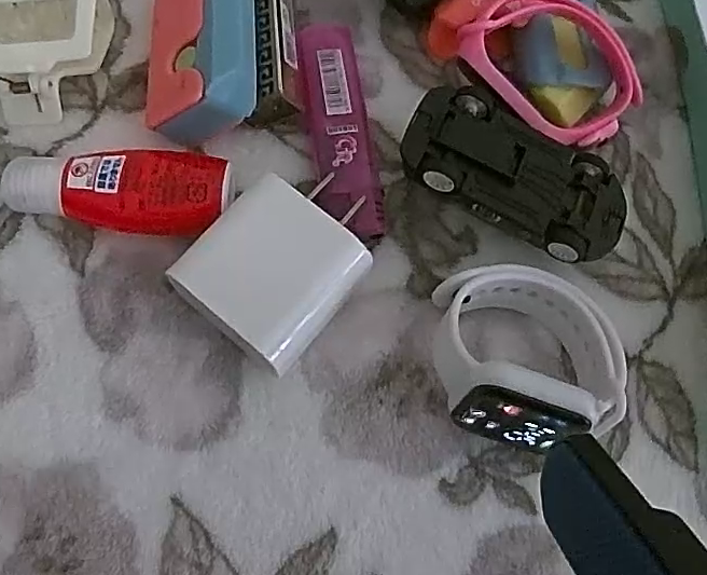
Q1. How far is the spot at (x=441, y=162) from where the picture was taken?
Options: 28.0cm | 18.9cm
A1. 18.9cm

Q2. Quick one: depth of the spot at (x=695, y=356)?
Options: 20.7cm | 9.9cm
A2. 20.7cm

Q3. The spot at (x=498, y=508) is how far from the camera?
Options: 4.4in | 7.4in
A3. 7.4in

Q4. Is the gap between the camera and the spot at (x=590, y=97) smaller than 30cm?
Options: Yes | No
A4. Yes

